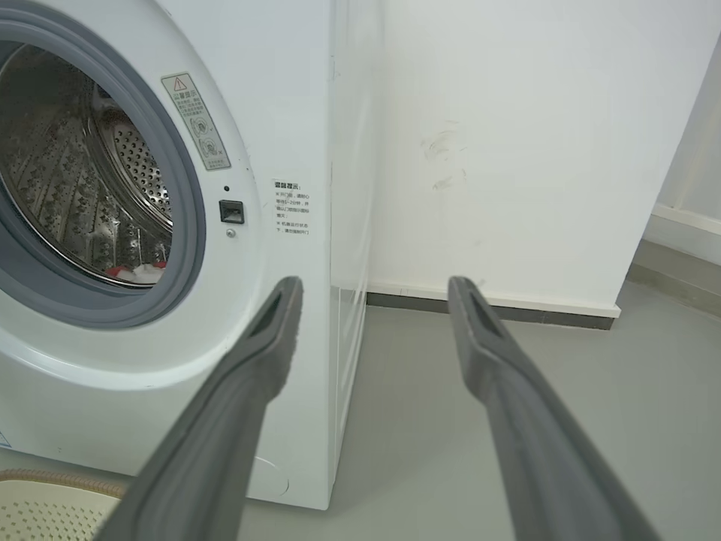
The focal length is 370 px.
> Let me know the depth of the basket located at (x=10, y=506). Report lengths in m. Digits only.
0.457
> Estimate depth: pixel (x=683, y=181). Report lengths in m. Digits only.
1.224
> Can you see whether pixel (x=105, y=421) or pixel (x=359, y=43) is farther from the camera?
pixel (x=105, y=421)
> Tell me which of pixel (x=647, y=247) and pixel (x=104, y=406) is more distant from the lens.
pixel (x=647, y=247)
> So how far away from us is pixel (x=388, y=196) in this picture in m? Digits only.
0.934
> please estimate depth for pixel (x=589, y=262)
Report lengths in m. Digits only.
0.939
